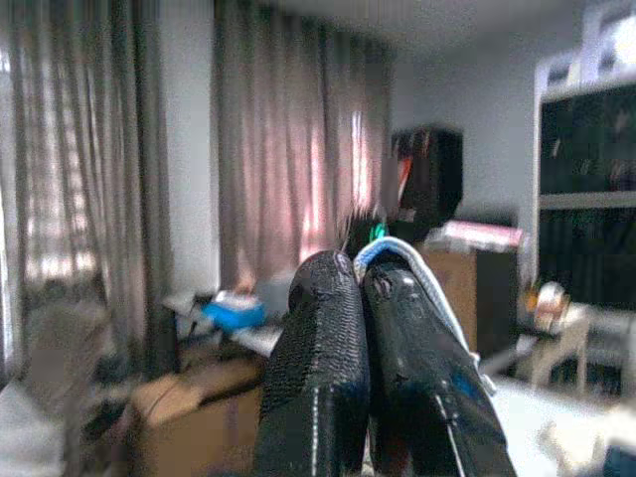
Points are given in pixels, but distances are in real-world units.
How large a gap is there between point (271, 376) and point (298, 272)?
2.8 cm

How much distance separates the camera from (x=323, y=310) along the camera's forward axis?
0.071 meters

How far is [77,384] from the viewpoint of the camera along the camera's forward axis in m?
1.017

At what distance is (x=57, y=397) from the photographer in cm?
102.3

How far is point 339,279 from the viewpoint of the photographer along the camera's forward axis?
3.19 inches

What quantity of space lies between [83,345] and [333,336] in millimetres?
1164

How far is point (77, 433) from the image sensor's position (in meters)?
1.013

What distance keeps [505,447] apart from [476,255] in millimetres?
1098

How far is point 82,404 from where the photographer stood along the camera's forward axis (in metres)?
1.027

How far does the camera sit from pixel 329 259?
89mm

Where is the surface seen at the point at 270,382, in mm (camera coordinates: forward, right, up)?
(64, -8, -22)

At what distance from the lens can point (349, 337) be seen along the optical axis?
0.214 ft

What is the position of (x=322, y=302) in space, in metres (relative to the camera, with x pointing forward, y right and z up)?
(0.073, 0.000, -0.011)

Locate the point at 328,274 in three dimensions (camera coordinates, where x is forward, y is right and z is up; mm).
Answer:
(83, 2, -7)

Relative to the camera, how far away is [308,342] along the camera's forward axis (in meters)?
0.064
